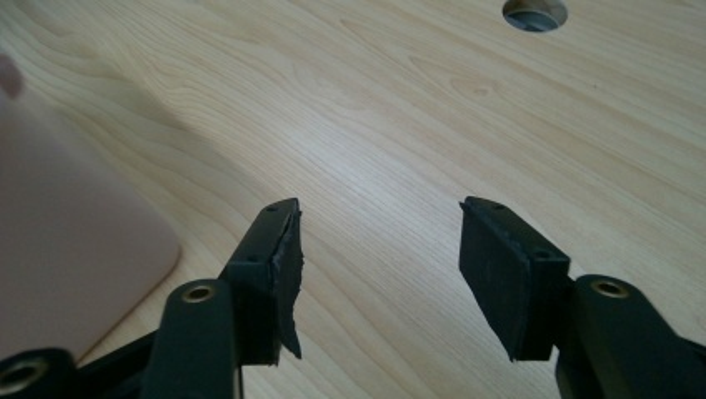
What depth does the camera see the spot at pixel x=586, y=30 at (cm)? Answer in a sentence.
From the lens, the spot at pixel x=586, y=30 is about 27.5 centimeters away.
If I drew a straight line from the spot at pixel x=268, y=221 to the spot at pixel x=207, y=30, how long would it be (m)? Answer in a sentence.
The spot at pixel x=268, y=221 and the spot at pixel x=207, y=30 sit about 0.303 meters from each other.
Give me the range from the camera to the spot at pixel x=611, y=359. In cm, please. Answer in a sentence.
The range from the camera to the spot at pixel x=611, y=359 is 5.2 centimeters.
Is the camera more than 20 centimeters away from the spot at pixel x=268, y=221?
no
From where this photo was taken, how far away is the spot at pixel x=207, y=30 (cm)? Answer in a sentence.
The distance from the camera to the spot at pixel x=207, y=30 is 32.4 centimeters.
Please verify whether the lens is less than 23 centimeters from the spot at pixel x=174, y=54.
no
